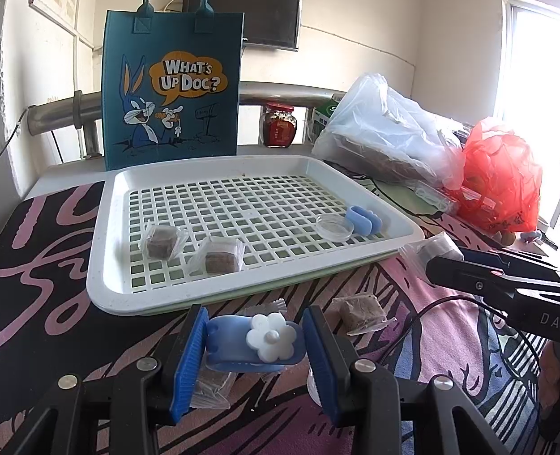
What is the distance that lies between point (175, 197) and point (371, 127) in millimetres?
411

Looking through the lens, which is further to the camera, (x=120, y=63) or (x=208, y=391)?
(x=120, y=63)

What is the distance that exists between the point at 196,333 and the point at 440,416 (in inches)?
3.48

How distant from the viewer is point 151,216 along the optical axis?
0.896ft

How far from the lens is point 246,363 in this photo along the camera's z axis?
99mm

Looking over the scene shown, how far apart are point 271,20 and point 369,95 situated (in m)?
1.37

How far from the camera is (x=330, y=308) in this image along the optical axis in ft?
0.70

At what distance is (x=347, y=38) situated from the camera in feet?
5.52

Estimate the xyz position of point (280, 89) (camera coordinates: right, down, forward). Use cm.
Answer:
(0.7, -33.7, 61.2)

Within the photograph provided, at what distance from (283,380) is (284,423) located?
0.100ft

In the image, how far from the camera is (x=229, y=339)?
0.10m

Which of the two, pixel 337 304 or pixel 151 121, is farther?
pixel 151 121

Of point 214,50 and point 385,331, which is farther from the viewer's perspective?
point 214,50

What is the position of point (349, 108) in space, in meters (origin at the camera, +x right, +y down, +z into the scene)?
(0.147, -0.244, 0.517)

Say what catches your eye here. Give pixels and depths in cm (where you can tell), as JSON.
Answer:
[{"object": "clear round lid", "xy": [335, 227]}, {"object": "red jar", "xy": [279, 125], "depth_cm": 58.8}, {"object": "white slotted tray", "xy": [109, 272], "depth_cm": 16.8}, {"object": "clear plastic bag", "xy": [382, 133]}, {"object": "white flower", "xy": [252, 344], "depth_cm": 9.8}, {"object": "red bag", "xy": [498, 178]}]

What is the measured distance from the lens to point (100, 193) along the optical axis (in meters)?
0.32

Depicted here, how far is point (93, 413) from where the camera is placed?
0.05 meters

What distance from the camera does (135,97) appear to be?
0.39m
